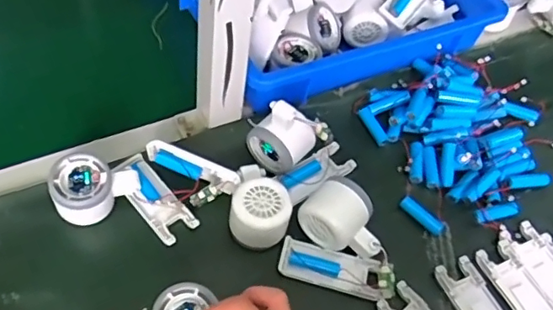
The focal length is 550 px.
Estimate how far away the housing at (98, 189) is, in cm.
53.7
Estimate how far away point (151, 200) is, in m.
0.542
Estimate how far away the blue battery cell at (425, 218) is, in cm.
57.7
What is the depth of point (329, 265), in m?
0.520
